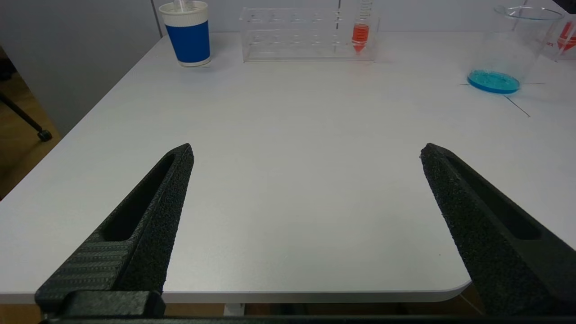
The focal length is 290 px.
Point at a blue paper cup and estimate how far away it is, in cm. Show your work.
Pixel: (187, 31)
Edge pixels: (168, 34), (209, 31)
Size in pixels = √((209 - 168)² + (34 - 31)²) = 41 px
True size ≈ 6.7 cm
Distance from the camera = focal length × true size / size in pixels = 290 × 6.7 / 41 = 47.4 cm
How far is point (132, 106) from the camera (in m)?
0.416
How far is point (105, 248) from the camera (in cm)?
7.1
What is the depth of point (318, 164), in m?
0.315
